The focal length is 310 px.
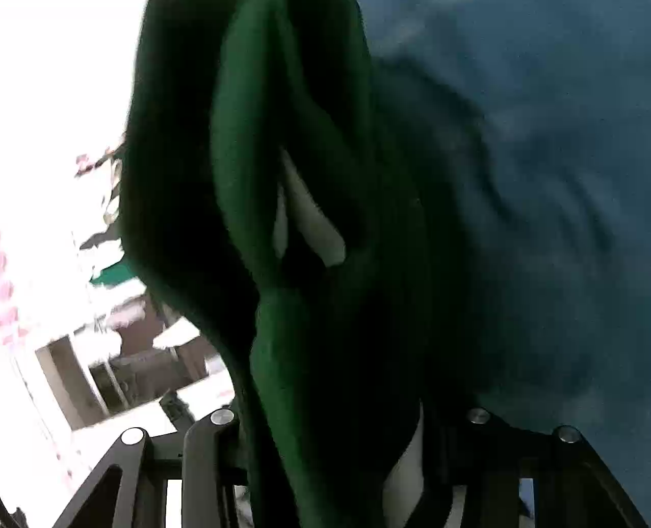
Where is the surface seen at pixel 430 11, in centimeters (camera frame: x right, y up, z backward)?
(3.0, 7.8, -6.9)

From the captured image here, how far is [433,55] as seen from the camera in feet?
0.250

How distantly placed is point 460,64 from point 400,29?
28 mm

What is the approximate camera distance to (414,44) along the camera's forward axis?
8.0 centimetres

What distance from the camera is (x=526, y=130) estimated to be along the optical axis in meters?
0.062

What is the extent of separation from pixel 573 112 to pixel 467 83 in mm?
32

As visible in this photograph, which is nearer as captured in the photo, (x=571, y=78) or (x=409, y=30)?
(x=571, y=78)

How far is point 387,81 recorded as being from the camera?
94 millimetres

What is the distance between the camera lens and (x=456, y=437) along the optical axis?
0.067 meters

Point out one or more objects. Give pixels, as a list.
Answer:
- green garment (269, 174)

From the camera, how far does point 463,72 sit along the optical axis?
70 millimetres

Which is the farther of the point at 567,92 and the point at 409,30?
the point at 409,30

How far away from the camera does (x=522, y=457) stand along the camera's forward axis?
0.054 metres

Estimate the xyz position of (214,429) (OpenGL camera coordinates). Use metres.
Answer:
(-0.030, -0.043, -0.070)

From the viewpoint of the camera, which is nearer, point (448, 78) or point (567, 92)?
point (567, 92)

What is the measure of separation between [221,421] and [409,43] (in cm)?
12.7

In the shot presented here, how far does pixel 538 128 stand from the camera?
0.059 metres
